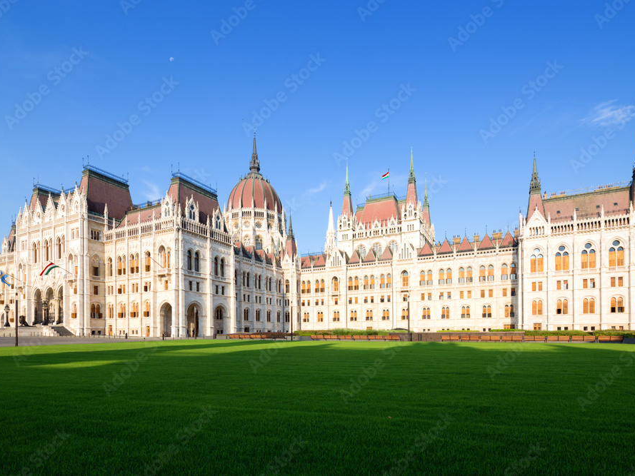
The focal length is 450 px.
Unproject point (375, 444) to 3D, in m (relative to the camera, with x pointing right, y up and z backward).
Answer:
(0.94, -3.37, -7.29)

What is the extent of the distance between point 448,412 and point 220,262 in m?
64.2

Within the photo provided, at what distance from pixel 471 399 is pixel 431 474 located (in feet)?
17.2

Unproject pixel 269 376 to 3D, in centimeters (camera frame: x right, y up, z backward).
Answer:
(-163, -472, -1531)

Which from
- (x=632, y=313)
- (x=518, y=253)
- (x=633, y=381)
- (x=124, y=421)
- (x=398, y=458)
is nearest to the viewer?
(x=398, y=458)

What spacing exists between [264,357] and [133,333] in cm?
4886

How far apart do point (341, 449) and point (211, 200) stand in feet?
236

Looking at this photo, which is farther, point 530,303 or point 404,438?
point 530,303

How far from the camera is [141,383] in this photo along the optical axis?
13653 millimetres

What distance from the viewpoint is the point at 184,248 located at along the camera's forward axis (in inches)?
2510

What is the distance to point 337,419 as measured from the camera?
349 inches

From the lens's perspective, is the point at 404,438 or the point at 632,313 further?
the point at 632,313

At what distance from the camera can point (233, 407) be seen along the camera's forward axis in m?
10.1

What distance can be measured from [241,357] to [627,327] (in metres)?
59.2

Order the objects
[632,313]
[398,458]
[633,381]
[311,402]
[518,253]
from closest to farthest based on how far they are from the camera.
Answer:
1. [398,458]
2. [311,402]
3. [633,381]
4. [632,313]
5. [518,253]

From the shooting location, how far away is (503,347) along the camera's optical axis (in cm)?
3178

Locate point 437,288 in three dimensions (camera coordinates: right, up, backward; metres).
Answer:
(20.93, -8.85, -77.91)

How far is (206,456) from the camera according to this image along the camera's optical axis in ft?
22.4

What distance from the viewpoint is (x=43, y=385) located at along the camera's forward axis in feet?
43.3

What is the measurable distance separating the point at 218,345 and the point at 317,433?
3301cm

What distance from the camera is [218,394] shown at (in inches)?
464

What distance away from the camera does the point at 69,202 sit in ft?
225

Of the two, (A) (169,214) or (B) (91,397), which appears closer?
(B) (91,397)
